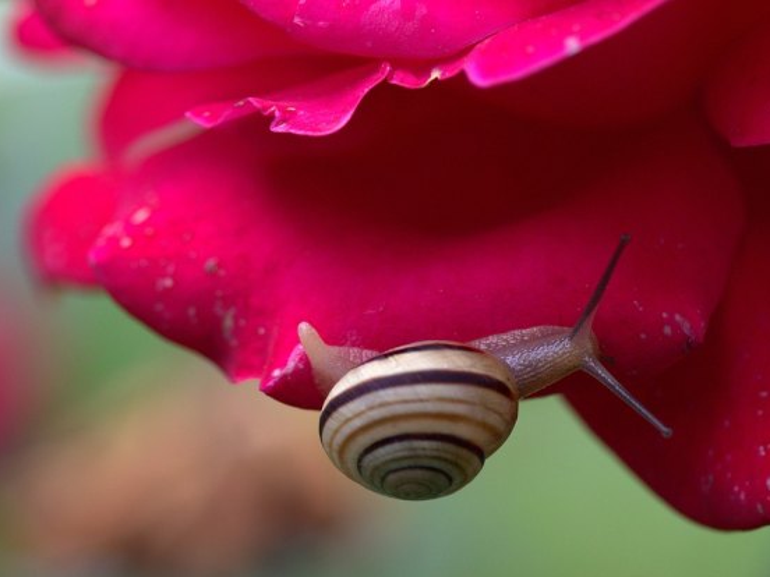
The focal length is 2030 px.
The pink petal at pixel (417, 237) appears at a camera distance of 19 cm.
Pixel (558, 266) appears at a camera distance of 18 cm.
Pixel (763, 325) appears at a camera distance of 19 cm.
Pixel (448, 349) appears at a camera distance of 18 cm.
